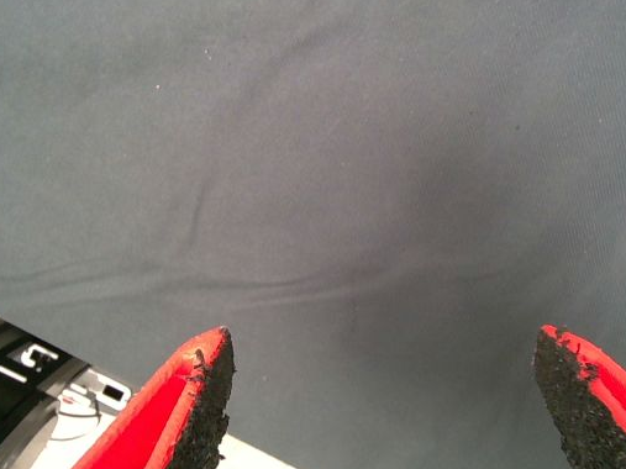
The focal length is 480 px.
- point <401, 96> distance to camera: 0.18 m
- deeper object, point <416, 117> vs point <121, 379>: point <121, 379>
- measured distance point <416, 117> to point <121, 379>: 0.18 m
- camera-to-point <426, 294> distance: 0.20 m
